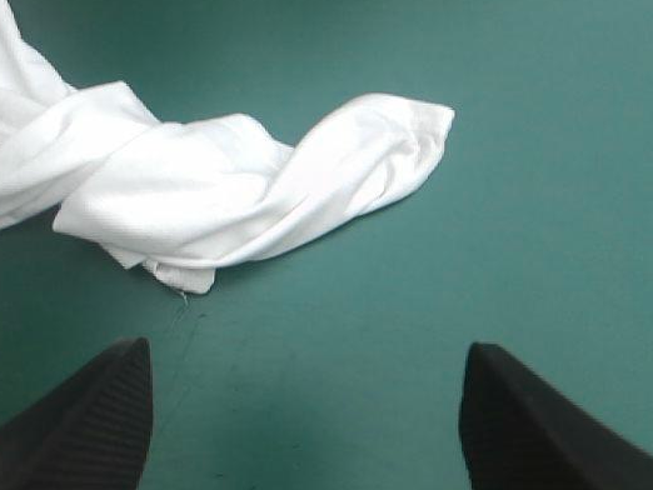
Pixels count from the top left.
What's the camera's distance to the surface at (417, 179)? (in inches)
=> 15.7 in, roughly.
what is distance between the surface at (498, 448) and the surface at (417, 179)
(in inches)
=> About 12.0 in apart.
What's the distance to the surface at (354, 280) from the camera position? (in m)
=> I'd say 0.381 m.
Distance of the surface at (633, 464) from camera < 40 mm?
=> no
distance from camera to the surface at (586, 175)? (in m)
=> Approximately 0.415 m.
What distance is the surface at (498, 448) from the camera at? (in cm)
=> Close to 10.5 cm.
